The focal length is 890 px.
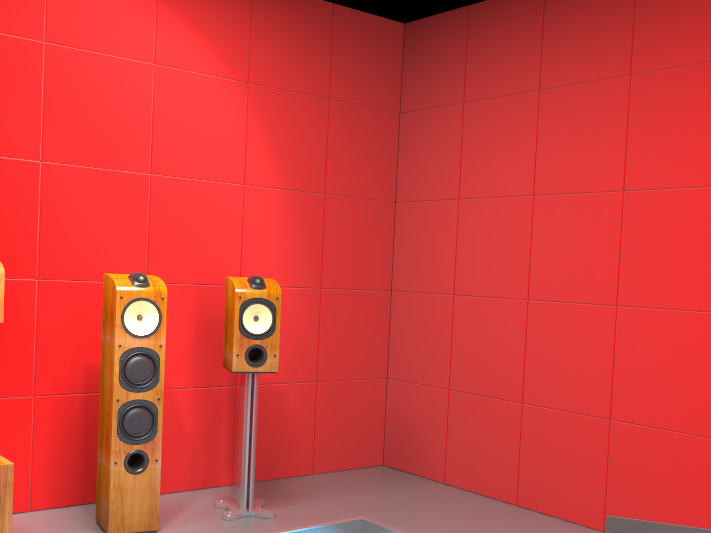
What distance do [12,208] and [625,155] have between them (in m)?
2.61

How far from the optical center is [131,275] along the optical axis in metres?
3.56

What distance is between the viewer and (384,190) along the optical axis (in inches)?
196

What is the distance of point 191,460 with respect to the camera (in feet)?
13.9

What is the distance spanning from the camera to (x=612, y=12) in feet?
13.0

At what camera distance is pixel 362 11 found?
4.86 meters

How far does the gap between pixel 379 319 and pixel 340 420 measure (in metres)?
0.61

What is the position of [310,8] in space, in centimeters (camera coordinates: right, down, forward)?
(-23, -132, 464)

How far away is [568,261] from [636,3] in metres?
1.15

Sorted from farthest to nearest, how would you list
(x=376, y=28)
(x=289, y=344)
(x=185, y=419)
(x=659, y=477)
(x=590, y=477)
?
(x=376, y=28)
(x=289, y=344)
(x=185, y=419)
(x=590, y=477)
(x=659, y=477)

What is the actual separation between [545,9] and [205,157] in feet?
5.77

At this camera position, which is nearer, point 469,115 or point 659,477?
point 659,477

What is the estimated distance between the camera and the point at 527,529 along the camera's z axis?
12.6 feet

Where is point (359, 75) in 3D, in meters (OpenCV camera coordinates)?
(0.02, -1.03, 4.85)

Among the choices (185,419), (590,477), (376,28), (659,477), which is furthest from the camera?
(376,28)

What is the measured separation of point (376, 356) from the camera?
4.97m

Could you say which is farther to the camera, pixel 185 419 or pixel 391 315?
pixel 391 315

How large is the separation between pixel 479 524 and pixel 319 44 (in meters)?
2.54

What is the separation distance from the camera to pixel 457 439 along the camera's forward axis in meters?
4.57

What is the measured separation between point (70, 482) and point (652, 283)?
2.67 m

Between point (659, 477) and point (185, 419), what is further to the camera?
point (185, 419)

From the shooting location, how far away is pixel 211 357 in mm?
4312

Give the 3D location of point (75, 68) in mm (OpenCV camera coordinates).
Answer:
(-1205, -850, 3869)
